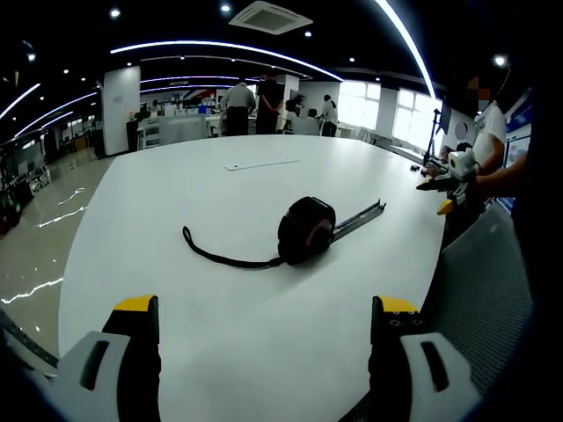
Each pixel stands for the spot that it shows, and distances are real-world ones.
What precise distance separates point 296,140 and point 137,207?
3.559 feet

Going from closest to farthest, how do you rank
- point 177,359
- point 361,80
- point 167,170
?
1. point 177,359
2. point 167,170
3. point 361,80

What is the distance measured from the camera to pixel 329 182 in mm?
546

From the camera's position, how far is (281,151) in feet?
2.69

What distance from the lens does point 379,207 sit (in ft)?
1.34

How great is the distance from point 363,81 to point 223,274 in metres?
7.03

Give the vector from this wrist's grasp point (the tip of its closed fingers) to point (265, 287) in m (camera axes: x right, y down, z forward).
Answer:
(-0.014, 0.031, 0.103)

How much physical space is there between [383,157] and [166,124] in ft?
6.00

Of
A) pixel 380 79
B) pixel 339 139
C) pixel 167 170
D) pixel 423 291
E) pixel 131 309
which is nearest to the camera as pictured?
pixel 131 309

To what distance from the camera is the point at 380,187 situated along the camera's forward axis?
0.58 metres

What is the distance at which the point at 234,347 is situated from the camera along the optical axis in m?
0.15

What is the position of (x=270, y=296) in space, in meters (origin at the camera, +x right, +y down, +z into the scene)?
(-0.004, 0.098, 0.207)

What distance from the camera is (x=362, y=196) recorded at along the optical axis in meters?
0.49

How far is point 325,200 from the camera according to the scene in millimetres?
440

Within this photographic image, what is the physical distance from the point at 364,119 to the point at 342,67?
1.95 meters

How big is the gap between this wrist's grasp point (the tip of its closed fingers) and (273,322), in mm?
85

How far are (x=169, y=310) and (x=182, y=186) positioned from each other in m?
0.34

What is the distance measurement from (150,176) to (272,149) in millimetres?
563

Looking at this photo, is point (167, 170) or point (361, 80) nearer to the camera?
point (167, 170)

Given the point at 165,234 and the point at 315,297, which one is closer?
the point at 315,297

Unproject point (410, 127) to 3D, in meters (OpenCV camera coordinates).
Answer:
(4.113, -2.617, 4.020)

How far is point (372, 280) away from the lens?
9.17 inches

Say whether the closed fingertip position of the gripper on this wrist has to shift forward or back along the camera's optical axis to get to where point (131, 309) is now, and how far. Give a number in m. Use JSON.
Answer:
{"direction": "back", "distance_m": 0.049}

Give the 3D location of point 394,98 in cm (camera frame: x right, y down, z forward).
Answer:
(375.5, -360.8, 402.7)

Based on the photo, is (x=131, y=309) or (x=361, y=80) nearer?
(x=131, y=309)

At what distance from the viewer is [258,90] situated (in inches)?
98.81

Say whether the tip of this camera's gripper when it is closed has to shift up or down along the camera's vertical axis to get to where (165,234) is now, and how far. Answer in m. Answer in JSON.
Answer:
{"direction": "up", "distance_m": 0.025}
